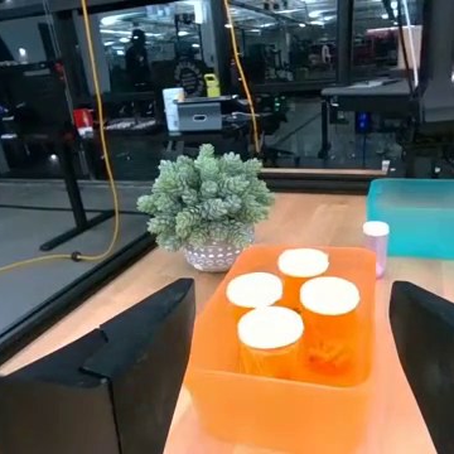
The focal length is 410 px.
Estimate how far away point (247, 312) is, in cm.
32.0
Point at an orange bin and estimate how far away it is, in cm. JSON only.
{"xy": [300, 415], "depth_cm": 24.7}
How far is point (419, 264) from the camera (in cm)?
49.5
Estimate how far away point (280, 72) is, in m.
3.17
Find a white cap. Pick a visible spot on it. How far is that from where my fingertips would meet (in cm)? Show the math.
Where the fingertips would meet: at (296, 302), depth ≈ 11.0 cm
White cap: at (270, 325), depth ≈ 28.6 cm
Ahead = object depth - fingertip depth = 28.6 - 11.0 = 17.6 cm
Right of the fingertips ≈ -0.2 cm
Down from the fingertips ≈ 4.7 cm
Straight-line distance = sqrt(ahead^2 + right^2 + down^2) = sqrt(17.6^2 + (-0.2)^2 + 4.7^2) = 18.2 cm
